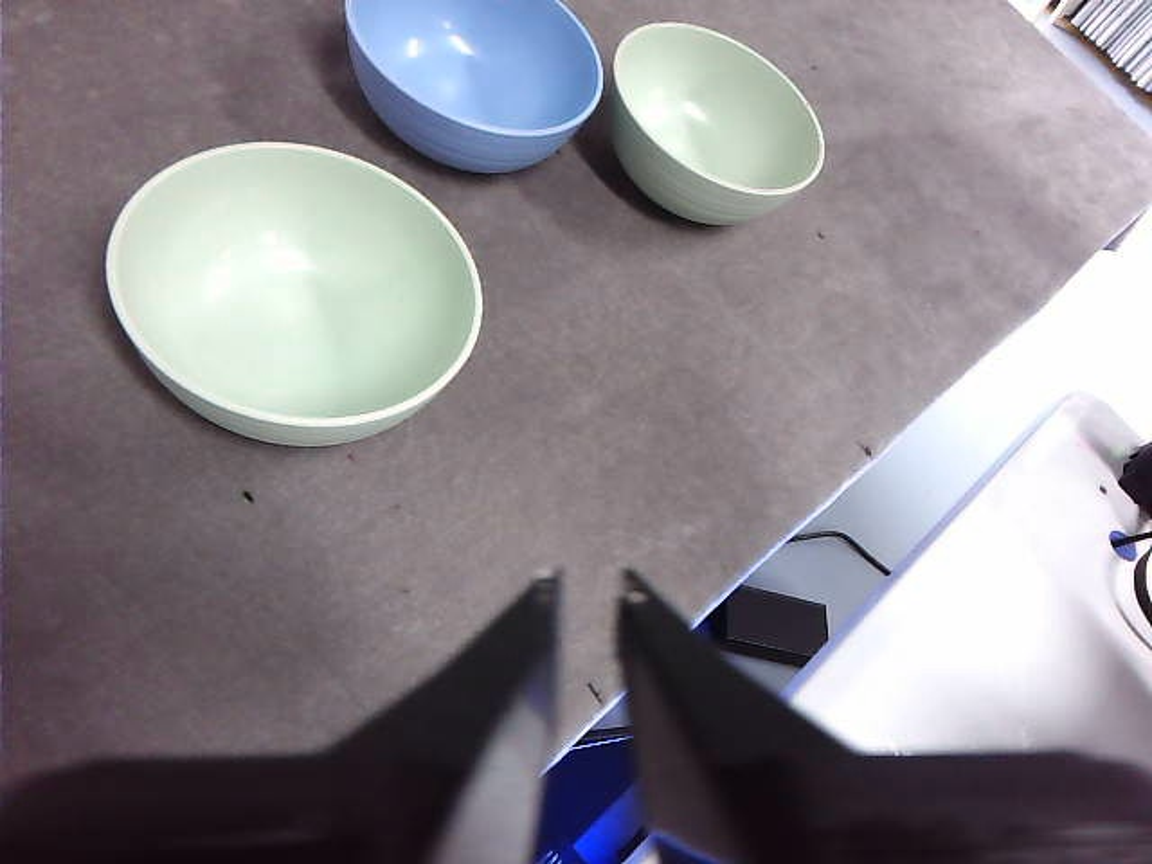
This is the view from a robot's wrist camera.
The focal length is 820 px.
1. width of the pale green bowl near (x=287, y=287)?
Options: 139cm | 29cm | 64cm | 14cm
14cm
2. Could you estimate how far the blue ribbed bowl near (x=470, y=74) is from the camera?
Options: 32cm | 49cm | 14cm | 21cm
49cm
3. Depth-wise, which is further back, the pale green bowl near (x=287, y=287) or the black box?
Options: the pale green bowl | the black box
the black box
